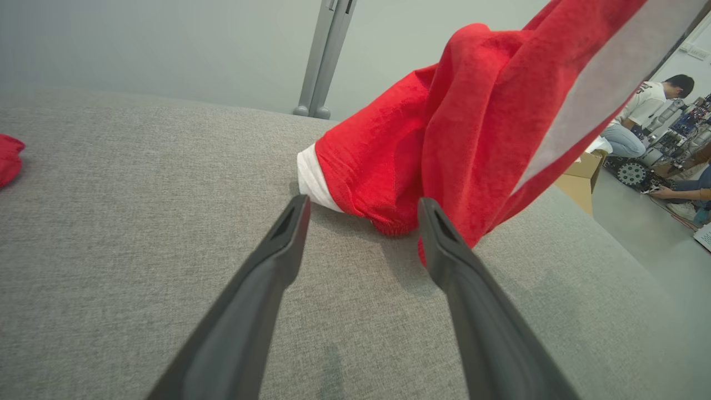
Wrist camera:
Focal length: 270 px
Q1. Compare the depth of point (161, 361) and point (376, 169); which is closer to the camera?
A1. point (161, 361)

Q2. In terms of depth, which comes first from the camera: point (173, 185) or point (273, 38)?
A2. point (173, 185)

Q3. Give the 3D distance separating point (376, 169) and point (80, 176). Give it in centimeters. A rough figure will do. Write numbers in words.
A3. twenty-one centimetres

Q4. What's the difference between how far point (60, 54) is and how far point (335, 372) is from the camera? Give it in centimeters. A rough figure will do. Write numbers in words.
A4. twenty-three centimetres

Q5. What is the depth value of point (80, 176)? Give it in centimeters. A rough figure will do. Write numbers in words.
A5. eighteen centimetres

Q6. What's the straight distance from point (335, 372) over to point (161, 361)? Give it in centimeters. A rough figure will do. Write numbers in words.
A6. nine centimetres

